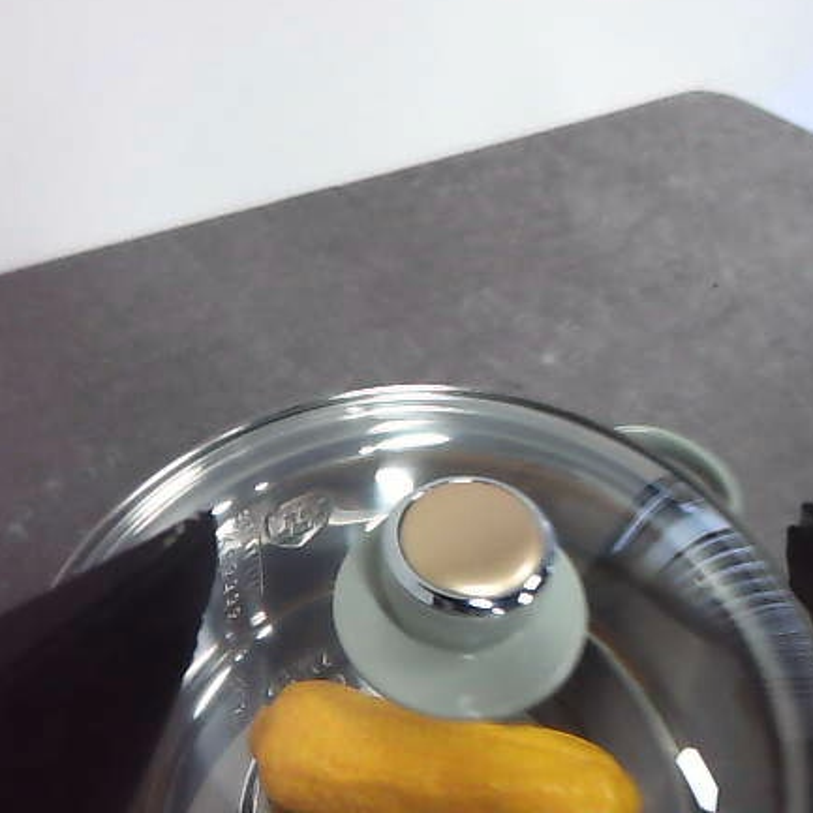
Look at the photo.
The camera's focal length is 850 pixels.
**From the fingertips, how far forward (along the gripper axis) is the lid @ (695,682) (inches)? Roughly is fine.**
Roughly 6 in.

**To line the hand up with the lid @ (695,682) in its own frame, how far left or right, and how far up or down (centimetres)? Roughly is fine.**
Shift 7 cm to the right and 16 cm down.

